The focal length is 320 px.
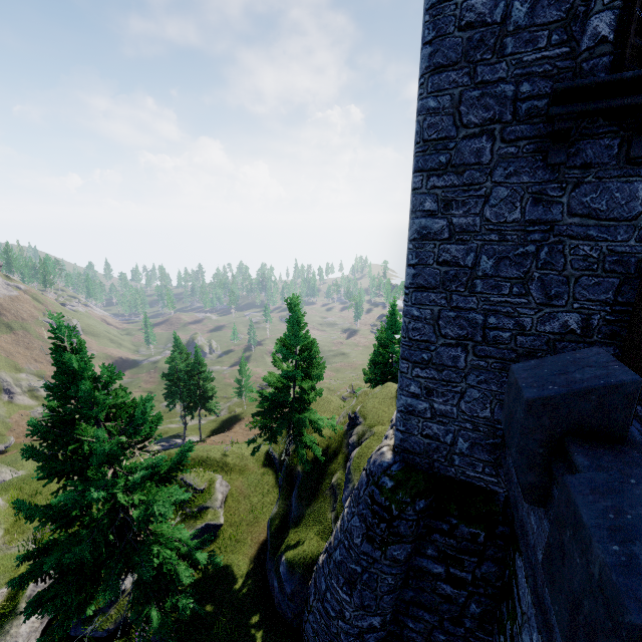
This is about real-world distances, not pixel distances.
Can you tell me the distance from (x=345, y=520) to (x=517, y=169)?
11.1 metres

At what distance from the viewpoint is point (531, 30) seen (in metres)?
6.39

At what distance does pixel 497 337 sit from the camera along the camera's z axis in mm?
7926

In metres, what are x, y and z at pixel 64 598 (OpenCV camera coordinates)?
(-6.51, 7.04, 8.15)

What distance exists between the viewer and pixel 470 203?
752 cm

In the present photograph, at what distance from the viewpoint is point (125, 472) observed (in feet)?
30.9

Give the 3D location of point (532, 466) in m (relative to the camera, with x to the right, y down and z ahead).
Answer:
(3.18, 2.20, 4.84)

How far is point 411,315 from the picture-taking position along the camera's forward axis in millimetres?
8758

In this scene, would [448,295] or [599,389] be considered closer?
[599,389]

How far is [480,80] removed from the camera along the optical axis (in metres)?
6.92

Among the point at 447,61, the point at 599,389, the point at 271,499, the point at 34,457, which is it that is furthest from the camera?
the point at 271,499

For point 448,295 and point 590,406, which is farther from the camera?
point 448,295

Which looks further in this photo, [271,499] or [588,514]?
[271,499]

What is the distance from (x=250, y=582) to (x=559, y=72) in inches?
788

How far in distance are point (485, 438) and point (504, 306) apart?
3.63 m

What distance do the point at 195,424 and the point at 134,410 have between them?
4957cm

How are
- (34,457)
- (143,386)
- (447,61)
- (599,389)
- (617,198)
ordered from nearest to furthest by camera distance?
1. (599,389)
2. (617,198)
3. (447,61)
4. (34,457)
5. (143,386)

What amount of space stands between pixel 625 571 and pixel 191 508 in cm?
1943

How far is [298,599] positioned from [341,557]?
4047mm

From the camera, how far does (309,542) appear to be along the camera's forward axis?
537 inches

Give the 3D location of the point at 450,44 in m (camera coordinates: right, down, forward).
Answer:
(2.83, -6.03, 7.00)

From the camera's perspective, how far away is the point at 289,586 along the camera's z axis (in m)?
12.6

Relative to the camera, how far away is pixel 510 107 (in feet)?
22.3
